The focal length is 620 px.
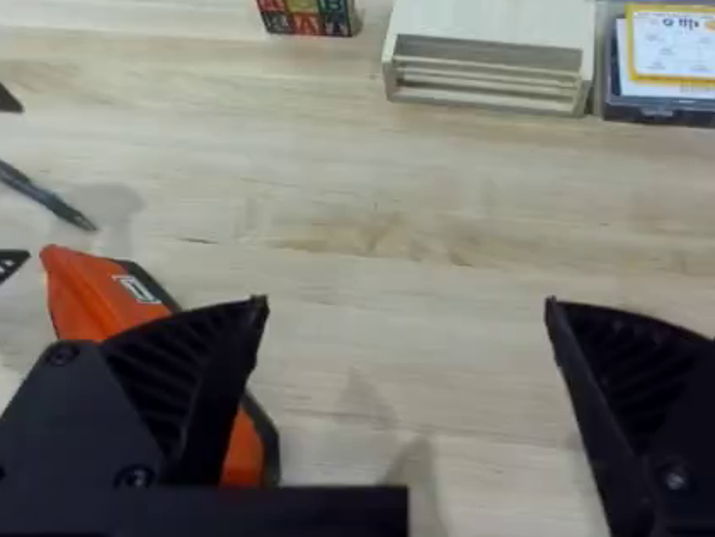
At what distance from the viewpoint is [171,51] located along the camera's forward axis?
64.7 centimetres

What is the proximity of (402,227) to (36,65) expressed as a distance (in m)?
0.42

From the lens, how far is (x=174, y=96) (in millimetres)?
621

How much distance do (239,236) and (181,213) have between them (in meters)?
0.06

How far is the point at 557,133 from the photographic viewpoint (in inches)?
21.85

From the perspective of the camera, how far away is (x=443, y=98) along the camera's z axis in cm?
57.3

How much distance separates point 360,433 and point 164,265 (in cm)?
22.1

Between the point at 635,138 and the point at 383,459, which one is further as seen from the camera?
the point at 635,138

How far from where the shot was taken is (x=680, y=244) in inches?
19.56

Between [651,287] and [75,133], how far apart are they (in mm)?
539

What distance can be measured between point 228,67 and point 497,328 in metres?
0.37

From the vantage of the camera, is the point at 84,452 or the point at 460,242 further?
the point at 460,242

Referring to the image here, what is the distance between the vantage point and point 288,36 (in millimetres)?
639

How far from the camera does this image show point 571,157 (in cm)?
54.3

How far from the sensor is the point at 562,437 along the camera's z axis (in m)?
0.45

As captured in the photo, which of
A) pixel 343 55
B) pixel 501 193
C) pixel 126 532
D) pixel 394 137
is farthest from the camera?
pixel 343 55

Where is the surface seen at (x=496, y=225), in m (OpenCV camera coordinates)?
(0.118, -0.036, 0.523)

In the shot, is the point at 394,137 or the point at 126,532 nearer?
the point at 126,532

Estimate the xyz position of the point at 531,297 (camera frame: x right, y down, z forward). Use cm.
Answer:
(14.0, 2.3, 49.3)

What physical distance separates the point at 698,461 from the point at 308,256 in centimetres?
43.7

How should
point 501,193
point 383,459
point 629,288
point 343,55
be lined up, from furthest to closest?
point 343,55 → point 501,193 → point 629,288 → point 383,459

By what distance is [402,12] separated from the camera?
1.856ft

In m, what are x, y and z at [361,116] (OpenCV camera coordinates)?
(0.005, -0.143, 0.587)
